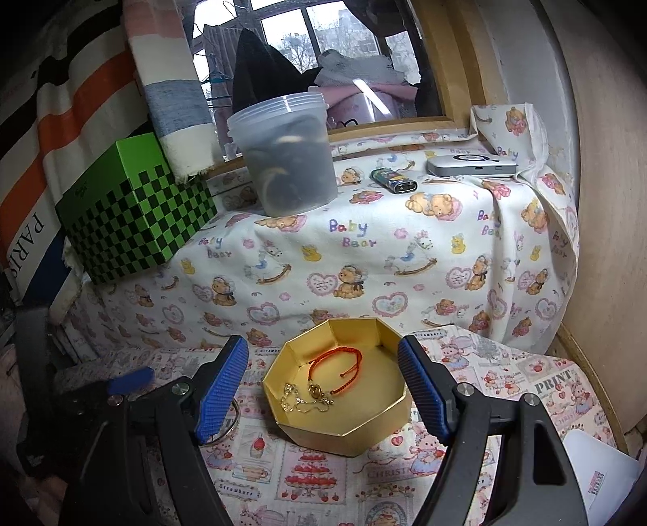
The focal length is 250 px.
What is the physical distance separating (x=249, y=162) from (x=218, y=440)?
0.261 meters

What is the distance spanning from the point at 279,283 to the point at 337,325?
0.072 m

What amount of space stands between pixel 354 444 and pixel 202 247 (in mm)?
216

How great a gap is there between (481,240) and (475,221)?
0.069 ft

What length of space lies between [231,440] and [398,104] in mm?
498

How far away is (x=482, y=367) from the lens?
0.194 metres

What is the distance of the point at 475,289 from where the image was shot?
221mm

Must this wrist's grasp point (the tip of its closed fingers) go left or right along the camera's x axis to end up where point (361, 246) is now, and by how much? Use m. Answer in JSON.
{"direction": "right", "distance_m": 0.030}

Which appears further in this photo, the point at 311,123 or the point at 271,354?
the point at 271,354

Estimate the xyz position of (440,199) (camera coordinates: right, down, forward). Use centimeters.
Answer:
(9.6, -6.0, 18.1)

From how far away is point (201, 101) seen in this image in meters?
0.213

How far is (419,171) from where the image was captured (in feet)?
0.780

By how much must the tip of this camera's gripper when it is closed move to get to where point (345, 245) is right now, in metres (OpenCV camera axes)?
(0.017, -0.059, 0.078)

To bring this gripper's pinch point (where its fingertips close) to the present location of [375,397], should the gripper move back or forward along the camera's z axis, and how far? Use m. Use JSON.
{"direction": "forward", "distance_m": 0.063}

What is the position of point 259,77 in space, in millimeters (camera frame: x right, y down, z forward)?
(-136, -412, 390)

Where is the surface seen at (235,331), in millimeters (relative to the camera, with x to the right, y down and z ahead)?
(-106, 71, 281)

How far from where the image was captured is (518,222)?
17.2cm

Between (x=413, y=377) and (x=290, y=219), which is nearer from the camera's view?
(x=413, y=377)

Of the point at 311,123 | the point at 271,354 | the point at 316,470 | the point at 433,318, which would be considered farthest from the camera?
the point at 271,354

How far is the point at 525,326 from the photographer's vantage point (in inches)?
9.65

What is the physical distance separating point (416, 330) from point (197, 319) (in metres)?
0.263

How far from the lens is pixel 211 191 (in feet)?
0.997

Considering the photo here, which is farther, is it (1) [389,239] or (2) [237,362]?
(1) [389,239]

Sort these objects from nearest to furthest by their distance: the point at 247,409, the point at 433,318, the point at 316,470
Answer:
the point at 316,470
the point at 247,409
the point at 433,318

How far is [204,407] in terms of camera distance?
6.7 centimetres

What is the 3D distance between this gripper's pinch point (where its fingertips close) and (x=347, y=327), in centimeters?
11.7

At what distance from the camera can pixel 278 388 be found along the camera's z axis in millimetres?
209
